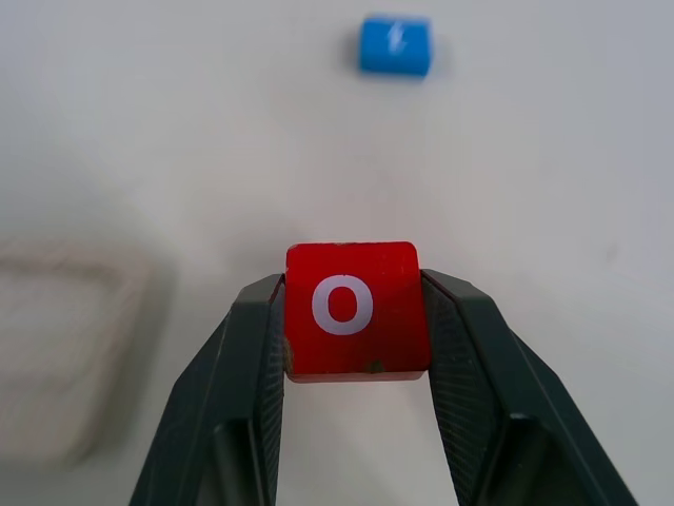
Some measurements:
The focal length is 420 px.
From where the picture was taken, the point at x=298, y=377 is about 3.7 inches away.
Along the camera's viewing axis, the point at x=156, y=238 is 5.4 inches out.
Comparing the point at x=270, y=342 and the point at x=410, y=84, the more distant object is the point at x=410, y=84.
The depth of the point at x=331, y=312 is 3.7 inches.
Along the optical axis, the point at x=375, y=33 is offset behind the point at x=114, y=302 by 1.8 inches.
